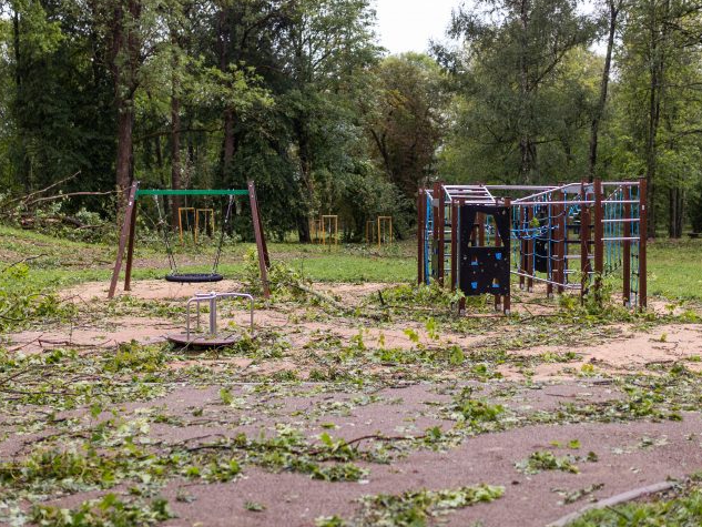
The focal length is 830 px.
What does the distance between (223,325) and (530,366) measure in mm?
3910

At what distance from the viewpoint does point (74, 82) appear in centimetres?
3124

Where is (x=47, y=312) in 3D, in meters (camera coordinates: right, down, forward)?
(-3.64, 0.58, 9.90)

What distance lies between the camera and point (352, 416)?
510cm

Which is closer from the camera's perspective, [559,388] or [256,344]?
[559,388]

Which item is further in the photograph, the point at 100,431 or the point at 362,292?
the point at 362,292

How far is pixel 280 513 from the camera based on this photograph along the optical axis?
3.43 metres

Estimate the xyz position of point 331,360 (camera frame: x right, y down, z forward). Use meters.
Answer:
(-0.18, 0.85, 7.33)

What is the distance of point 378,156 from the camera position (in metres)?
43.2

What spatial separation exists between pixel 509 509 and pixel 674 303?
933 cm

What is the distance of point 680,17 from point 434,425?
25.5m

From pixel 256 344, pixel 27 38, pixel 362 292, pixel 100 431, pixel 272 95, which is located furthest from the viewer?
pixel 272 95

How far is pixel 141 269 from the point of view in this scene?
17115 millimetres

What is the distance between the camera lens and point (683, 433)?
4.64 metres

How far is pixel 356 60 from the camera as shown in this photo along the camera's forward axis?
111ft

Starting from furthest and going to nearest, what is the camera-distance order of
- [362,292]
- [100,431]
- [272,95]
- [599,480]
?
[272,95]
[362,292]
[100,431]
[599,480]

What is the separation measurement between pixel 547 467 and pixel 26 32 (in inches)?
1145

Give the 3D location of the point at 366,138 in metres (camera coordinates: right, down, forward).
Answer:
(0.74, -5.96, 39.21)

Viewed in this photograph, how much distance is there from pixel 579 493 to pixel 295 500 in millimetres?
1233

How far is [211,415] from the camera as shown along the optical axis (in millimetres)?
5173

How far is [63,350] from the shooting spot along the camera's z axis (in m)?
7.41

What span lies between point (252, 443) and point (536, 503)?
5.20ft

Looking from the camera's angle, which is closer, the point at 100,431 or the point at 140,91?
the point at 100,431
